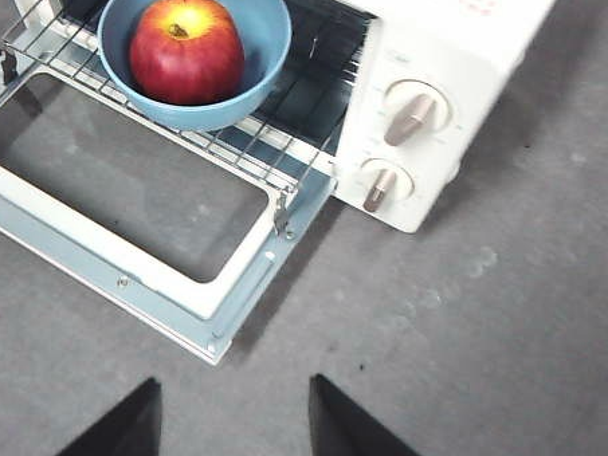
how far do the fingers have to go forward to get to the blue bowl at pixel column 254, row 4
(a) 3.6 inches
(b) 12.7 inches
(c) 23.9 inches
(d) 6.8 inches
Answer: (b)
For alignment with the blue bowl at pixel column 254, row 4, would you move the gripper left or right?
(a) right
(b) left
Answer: (a)
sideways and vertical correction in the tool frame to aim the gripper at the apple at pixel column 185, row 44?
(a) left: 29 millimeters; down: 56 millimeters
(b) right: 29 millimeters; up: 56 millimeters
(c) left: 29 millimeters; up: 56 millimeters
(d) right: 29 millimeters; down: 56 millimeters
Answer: (c)
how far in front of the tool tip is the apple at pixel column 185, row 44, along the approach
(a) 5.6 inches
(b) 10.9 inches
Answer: (b)
